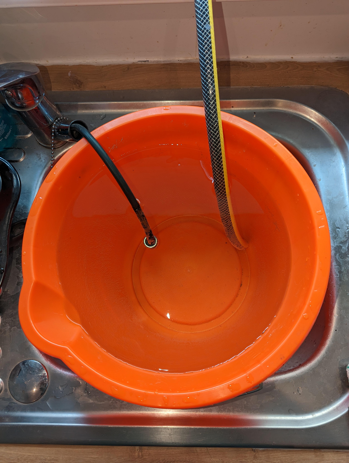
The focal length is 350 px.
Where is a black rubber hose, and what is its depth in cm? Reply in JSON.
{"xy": [119, 181], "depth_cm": 39.5}
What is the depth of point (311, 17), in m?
0.482
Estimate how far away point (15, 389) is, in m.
0.465
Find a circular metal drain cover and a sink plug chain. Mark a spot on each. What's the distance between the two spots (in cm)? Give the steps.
Circular metal drain cover: pixel (28, 381), depth: about 46.5 cm
Sink plug chain: pixel (53, 137), depth: about 51.3 cm
Difference in the image plane: about 33.9 cm
Depth difference = 51.3 - 46.5 = 4.8 cm
Straight-line distance = sqrt(difference in the image plane^2 + depth difference^2) = sqrt(33.9^2 + 4.8^2) = 34.2 cm
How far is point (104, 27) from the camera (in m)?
0.504
